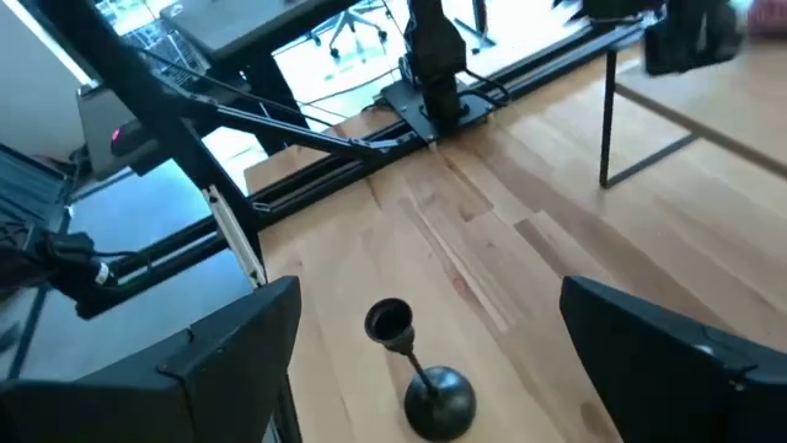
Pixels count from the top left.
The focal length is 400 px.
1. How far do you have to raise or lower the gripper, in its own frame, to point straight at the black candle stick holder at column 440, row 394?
down 22.3 centimetres
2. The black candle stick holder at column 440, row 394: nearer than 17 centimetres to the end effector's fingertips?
nope
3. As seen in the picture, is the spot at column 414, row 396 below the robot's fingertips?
yep
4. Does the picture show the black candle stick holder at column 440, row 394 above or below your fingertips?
below
